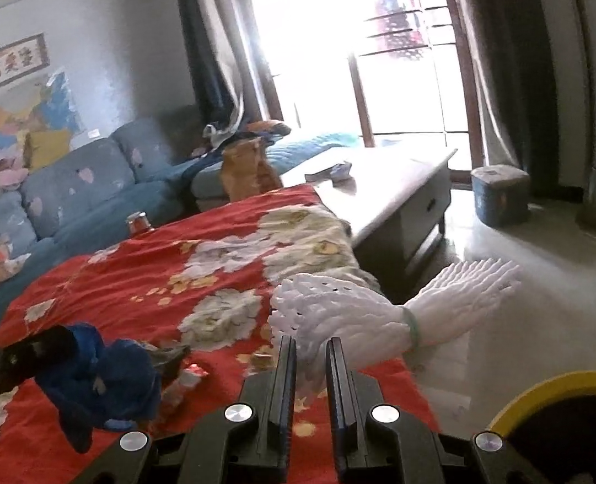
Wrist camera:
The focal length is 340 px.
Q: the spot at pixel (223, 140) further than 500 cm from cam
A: No.
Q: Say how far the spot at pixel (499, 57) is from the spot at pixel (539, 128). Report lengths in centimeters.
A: 42.9 cm.
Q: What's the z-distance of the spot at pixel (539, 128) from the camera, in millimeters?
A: 1376 mm.
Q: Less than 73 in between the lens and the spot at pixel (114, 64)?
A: No.
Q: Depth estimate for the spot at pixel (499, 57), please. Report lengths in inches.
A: 50.8 in.
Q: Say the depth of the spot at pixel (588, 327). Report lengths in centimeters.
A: 79.2 cm.
